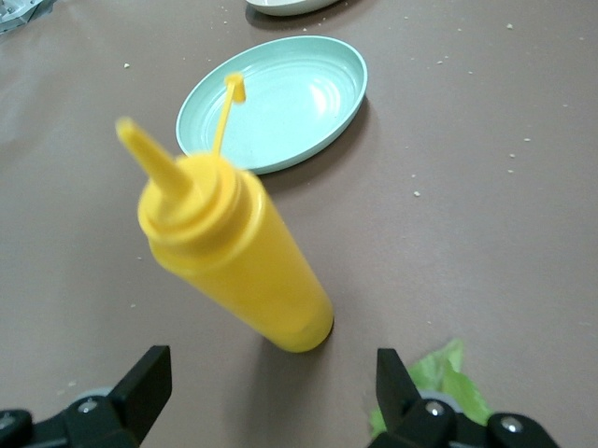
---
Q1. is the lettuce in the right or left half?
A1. Right.

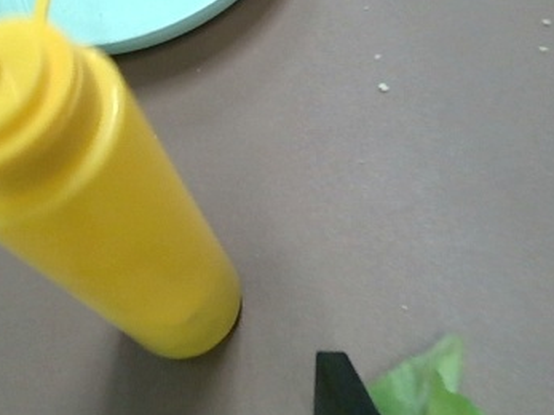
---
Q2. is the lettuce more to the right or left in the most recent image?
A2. Right.

